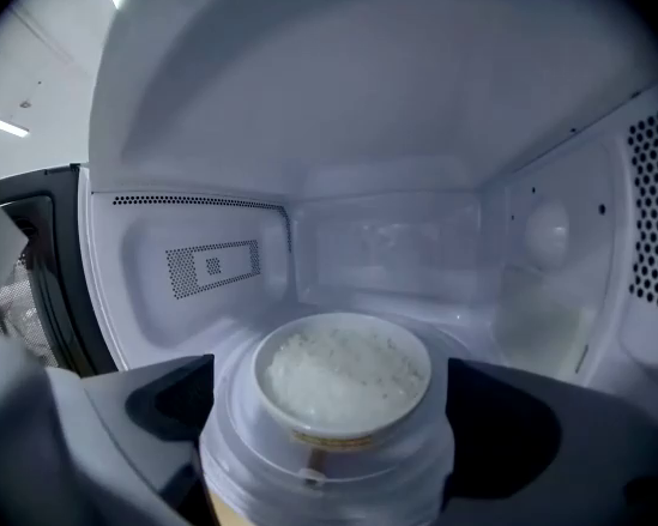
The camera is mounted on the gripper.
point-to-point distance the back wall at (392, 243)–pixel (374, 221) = 4.4 cm.
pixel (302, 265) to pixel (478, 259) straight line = 28.3 cm.
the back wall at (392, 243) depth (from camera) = 26.3 cm.
